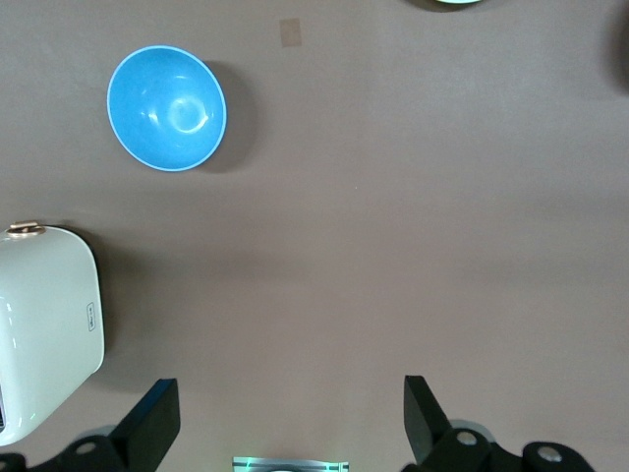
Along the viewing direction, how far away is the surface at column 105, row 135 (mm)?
486 mm

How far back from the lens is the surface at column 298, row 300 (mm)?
542 mm

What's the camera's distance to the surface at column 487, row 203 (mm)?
497 mm

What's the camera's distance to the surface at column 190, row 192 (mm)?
503 mm

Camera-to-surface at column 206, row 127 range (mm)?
464 mm

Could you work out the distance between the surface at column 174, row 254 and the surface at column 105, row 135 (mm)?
176 mm

